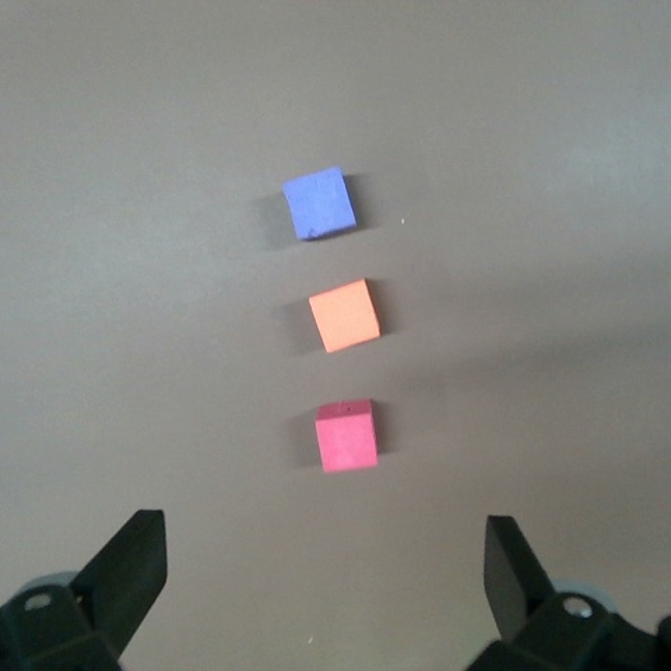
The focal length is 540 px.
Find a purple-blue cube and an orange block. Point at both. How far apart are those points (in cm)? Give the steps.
Purple-blue cube: at (318, 196), depth ≈ 54.9 cm
Orange block: at (345, 318), depth ≈ 57.0 cm
Difference in the image plane ≈ 12.6 cm
Depth difference = 57.0 − 54.9 = 2.1 cm
Distance = √(difference in the image plane² + depth difference²) = √(12.6² + 2.1²) = 12.8 cm
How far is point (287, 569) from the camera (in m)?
0.672
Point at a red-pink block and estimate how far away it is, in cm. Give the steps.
Pixel: (345, 429)
Edges: (341, 401), (350, 469)
Apparent size = √((350 − 341)² + (469 − 401)²) = 69 px
Physical size ≈ 7.7 cm
Distance = focal length × physical size ÷ apparent size = 540 × 7.7 ÷ 69 = 60.3 cm
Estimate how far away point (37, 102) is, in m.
0.588
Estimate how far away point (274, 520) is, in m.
0.662
